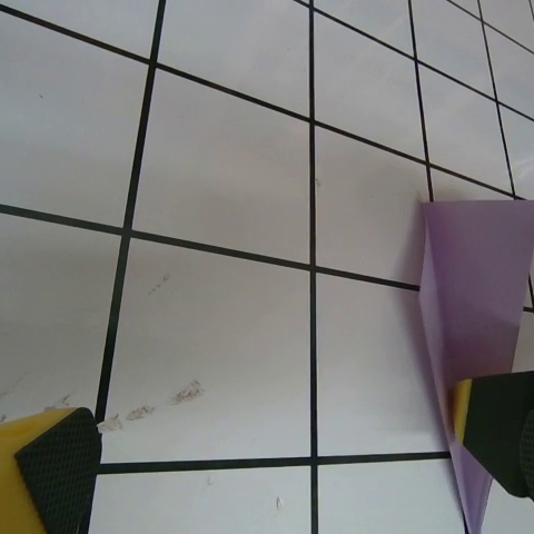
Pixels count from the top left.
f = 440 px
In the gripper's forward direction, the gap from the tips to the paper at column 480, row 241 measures 19.7 cm.
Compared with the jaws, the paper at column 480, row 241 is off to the right.
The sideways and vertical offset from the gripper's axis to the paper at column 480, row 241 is 11.3 cm right and 3.9 cm down.
